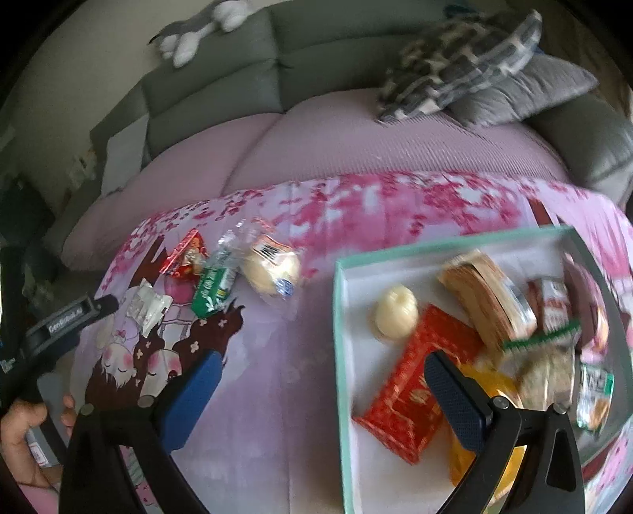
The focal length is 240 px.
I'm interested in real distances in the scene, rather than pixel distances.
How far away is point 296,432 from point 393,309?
126mm

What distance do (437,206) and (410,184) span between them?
0.05m

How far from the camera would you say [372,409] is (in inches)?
6.12

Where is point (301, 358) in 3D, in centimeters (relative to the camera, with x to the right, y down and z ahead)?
(-1.7, 6.9, 20.6)

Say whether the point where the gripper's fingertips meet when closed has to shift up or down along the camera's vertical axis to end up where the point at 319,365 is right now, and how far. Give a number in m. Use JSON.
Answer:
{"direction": "down", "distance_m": 0.037}

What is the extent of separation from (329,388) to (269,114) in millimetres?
927

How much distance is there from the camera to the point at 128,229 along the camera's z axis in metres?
0.57

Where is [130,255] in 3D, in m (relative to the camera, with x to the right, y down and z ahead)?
(-0.382, -0.048, 0.377)

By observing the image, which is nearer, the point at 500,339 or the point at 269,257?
the point at 500,339

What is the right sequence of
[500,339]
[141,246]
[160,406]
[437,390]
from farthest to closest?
1. [141,246]
2. [500,339]
3. [437,390]
4. [160,406]

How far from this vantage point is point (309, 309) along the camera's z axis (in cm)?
23.1

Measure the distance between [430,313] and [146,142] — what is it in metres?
1.42

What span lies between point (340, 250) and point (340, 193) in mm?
96

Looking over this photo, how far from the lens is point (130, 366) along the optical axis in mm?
245

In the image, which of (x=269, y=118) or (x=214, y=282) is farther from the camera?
(x=269, y=118)

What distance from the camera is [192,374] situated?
8.1 cm

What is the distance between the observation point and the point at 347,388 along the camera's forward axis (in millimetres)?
162

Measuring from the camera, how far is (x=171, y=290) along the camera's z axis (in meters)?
0.29

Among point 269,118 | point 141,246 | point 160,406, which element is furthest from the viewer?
point 269,118

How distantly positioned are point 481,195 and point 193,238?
0.38 metres

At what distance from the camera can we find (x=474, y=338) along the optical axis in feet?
0.55

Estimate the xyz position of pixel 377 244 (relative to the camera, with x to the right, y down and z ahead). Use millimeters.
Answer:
(60, -37, 251)

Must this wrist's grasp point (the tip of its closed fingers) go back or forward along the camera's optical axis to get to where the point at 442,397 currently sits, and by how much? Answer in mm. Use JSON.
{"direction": "back", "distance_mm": 45}

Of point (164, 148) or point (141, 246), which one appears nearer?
point (141, 246)

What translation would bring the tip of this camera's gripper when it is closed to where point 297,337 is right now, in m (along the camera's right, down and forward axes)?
(-0.023, 0.017, 0.088)

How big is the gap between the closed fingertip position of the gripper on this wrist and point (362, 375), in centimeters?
7.5

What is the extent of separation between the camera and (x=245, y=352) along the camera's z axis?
22.2 centimetres
